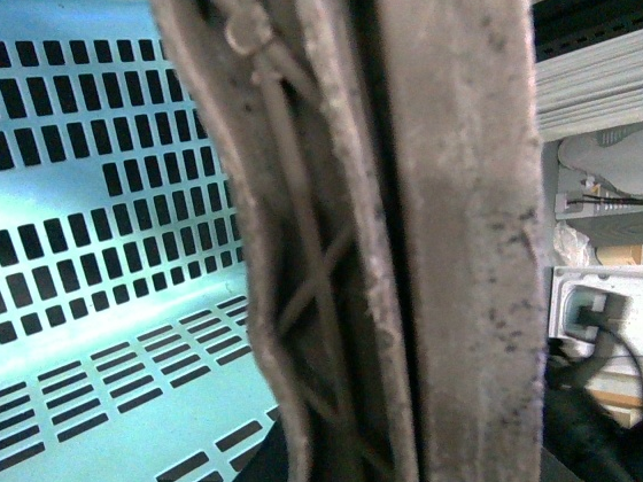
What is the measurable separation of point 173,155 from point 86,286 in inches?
2.16

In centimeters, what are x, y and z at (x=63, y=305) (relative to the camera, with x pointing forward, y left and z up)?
(15.5, 8.6, -2.2)

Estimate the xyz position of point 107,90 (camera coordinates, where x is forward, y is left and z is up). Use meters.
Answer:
(0.154, 0.070, 0.050)

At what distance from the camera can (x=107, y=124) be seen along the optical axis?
155 millimetres

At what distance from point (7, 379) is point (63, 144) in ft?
0.26

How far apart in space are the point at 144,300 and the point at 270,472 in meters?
0.12

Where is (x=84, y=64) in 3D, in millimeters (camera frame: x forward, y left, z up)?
(150, 76, 56)

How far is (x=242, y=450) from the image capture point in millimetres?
125

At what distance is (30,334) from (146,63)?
0.10 meters

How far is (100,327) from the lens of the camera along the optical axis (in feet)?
0.54

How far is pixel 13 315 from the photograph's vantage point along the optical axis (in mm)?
148

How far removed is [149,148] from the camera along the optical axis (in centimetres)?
16.4

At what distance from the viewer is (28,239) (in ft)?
0.48

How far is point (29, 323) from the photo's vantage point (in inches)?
5.92

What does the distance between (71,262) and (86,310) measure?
0.058 feet

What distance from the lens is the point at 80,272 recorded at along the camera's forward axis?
15.7 centimetres

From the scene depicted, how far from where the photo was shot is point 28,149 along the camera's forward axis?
0.468 feet

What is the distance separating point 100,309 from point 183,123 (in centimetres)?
7.3
